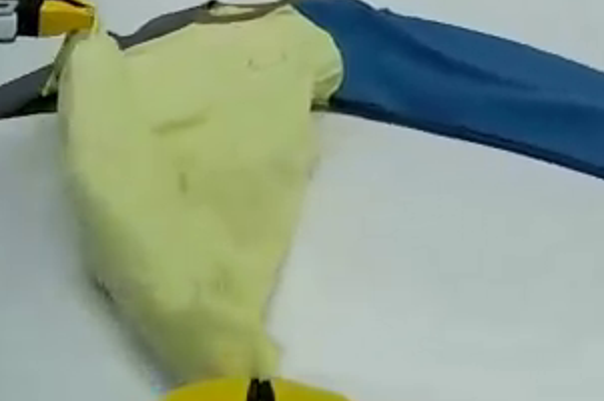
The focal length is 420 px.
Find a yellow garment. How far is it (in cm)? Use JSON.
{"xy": [187, 127], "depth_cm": 23.5}
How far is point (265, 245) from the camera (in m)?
0.18
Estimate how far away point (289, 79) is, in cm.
26.0
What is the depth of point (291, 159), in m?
0.21
